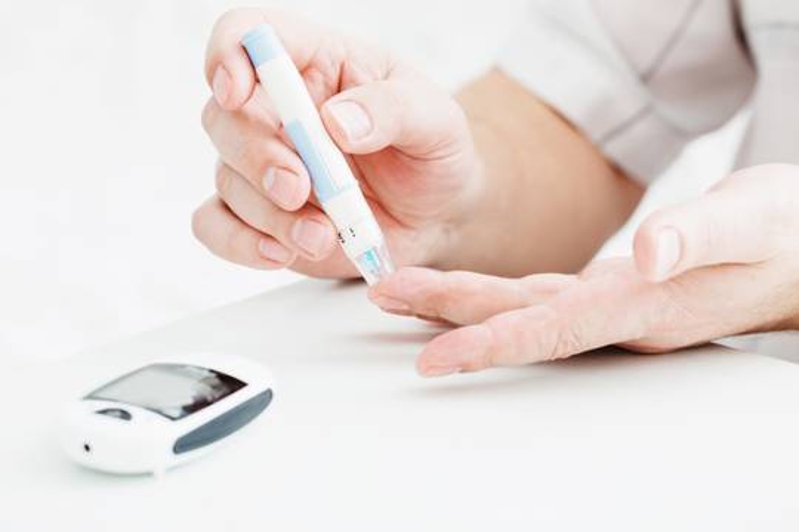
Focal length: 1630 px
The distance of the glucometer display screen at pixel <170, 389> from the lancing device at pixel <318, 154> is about 11.6 centimeters.
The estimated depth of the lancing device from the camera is 61.6 centimeters.
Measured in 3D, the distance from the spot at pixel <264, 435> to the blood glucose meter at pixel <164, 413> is 3.9 centimeters.
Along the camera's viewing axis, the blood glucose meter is 53.7 centimeters out.
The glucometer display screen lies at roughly 55.2 centimeters from the camera.
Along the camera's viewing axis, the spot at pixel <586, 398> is 57.0 centimeters out.
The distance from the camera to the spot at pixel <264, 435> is 55.8 centimeters.
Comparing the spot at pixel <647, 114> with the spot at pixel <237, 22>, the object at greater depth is the spot at pixel <647, 114>.
